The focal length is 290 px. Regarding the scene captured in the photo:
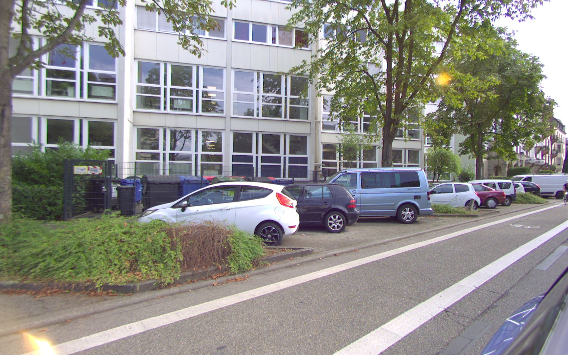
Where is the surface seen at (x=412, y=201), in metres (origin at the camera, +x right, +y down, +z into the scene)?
(4.79, 0.96, 10.62)

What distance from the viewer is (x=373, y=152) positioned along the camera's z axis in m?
25.6

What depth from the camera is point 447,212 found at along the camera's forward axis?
12584 millimetres

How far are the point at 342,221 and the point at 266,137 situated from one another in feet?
49.7

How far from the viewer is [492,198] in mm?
16453

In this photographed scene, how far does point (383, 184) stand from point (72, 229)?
9.13 meters

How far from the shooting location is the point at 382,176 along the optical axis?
416 inches

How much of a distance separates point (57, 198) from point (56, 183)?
0.52 m

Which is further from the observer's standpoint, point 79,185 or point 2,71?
point 79,185

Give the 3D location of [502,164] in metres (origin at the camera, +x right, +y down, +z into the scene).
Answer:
(31.35, -1.29, 41.47)

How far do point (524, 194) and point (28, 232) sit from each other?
27352 mm

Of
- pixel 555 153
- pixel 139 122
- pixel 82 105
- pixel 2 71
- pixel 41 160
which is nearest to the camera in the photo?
pixel 2 71

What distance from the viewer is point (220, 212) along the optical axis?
652 centimetres

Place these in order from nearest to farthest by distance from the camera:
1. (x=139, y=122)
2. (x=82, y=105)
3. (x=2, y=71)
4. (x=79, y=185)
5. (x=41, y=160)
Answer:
(x=2, y=71), (x=41, y=160), (x=79, y=185), (x=82, y=105), (x=139, y=122)

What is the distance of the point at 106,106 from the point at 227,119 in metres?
6.36

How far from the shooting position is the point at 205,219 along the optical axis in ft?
21.3

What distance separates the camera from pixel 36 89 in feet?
46.8

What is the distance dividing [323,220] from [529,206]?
15.6 m

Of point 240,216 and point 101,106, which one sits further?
point 101,106

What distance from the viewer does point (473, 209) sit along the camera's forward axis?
14.4 metres

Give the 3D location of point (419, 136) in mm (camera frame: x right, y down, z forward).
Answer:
(13175, -3398, 27708)

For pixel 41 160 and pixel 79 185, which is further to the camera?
pixel 79 185

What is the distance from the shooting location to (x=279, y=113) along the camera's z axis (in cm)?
1897
